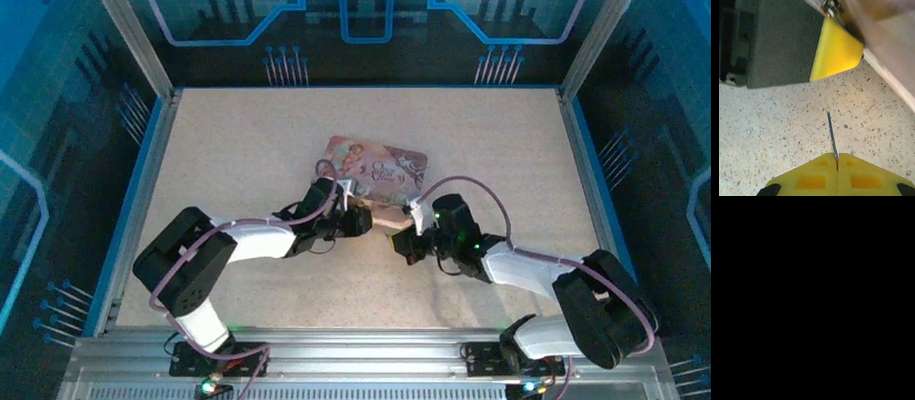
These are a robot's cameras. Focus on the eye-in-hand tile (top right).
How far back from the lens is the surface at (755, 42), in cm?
9.7 centimetres or so.
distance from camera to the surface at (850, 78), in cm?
Close to 18.4 centimetres.
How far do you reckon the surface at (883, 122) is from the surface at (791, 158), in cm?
About 9.5 centimetres apart.
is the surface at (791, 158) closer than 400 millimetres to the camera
yes
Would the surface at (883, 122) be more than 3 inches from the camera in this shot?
yes
